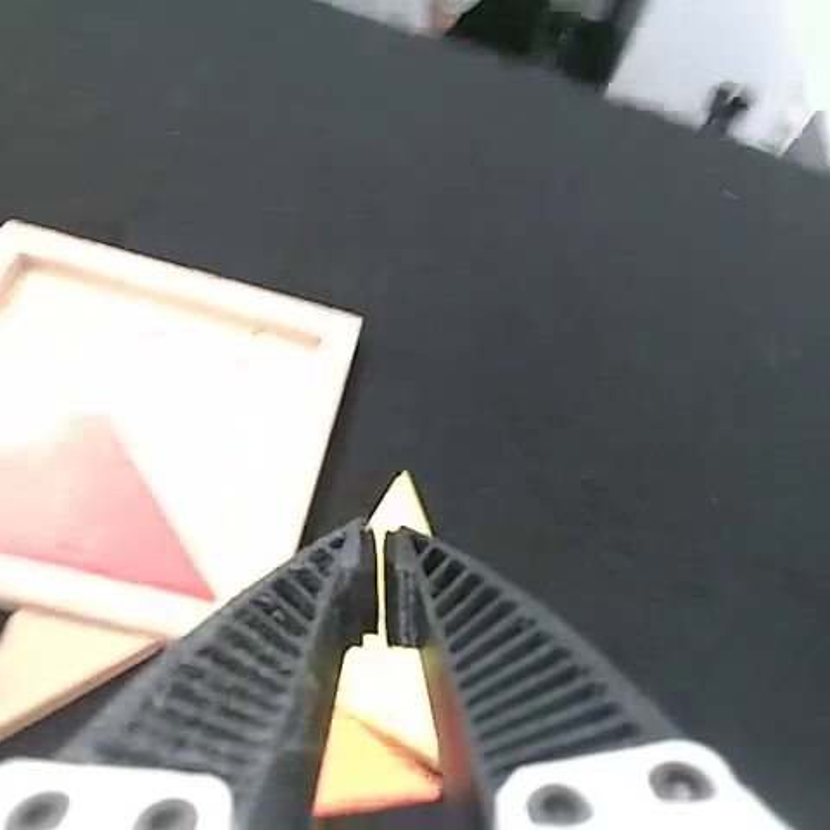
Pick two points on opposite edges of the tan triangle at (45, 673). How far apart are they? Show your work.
True size: about 2.5 cm
Endpoints: (12, 615), (64, 705)
Apparent size = sqrt((64 - 12)^2 + (705 - 615)^2) = 104 px
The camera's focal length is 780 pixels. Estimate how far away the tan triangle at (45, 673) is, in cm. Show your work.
Distance from the camera = focal length * true size / apparent size = 780 * 2.5 / 104 = 18.8 cm
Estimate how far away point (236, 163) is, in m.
0.30
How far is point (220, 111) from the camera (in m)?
0.31
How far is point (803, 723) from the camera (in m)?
0.21
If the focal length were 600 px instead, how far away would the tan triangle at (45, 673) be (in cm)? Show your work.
Distance from the camera = focal length * true size / apparent size = 600 * 2.5 / 104 = 14.4 cm
